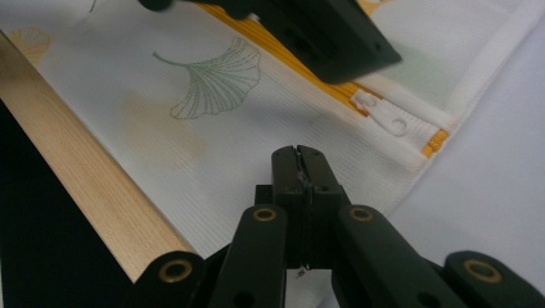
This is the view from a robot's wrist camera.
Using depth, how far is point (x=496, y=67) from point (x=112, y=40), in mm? About 195 mm apart.
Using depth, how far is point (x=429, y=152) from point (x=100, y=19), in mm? About 195 mm apart.
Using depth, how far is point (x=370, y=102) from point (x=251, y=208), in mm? About 75 mm apart.
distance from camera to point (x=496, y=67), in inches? It's about 4.6 in away.
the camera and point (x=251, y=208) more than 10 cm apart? No.
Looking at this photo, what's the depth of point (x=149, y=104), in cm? Looks like 13.8 cm.
